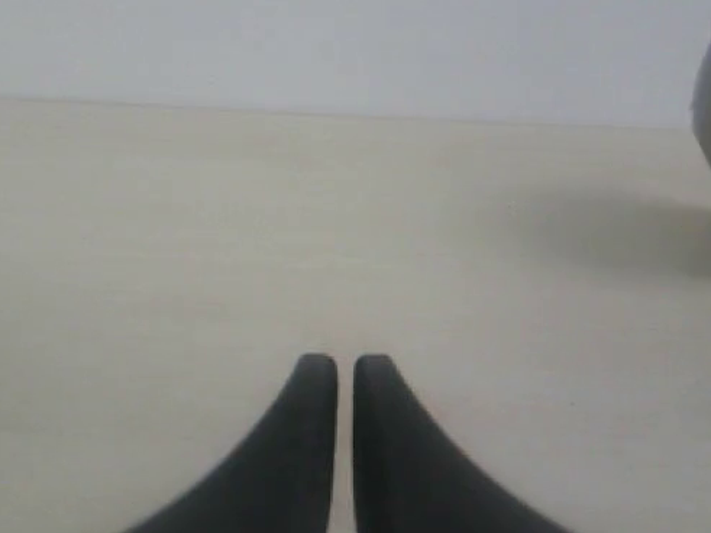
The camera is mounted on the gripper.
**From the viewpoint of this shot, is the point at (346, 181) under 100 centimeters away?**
Yes.

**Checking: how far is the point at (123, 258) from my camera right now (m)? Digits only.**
0.471

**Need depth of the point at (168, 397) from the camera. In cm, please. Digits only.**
37.3

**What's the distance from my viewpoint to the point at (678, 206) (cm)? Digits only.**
55.7

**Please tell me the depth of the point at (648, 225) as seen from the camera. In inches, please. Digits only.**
20.9

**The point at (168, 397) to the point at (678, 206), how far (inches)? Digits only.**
16.1

